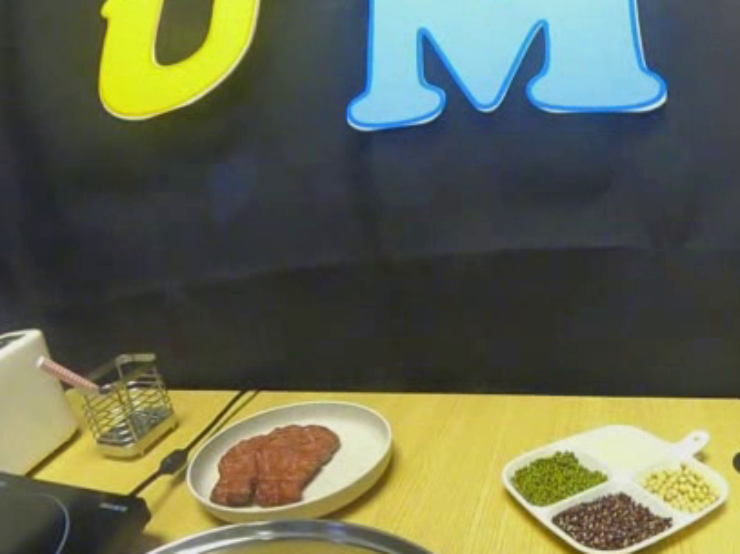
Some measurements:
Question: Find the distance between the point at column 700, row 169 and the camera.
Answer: About 21 inches.

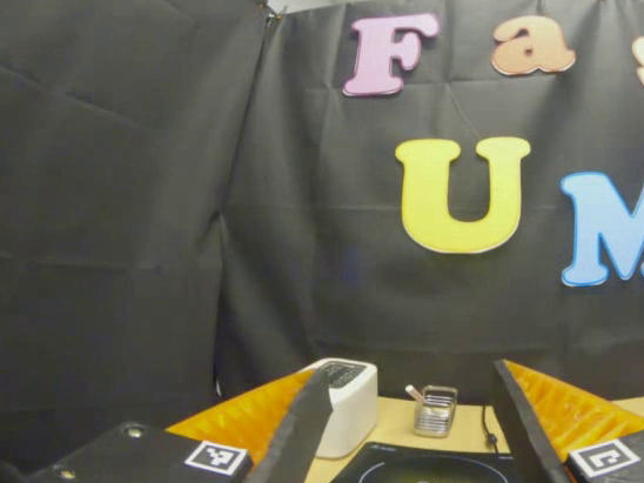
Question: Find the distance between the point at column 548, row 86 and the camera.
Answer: About 34 inches.

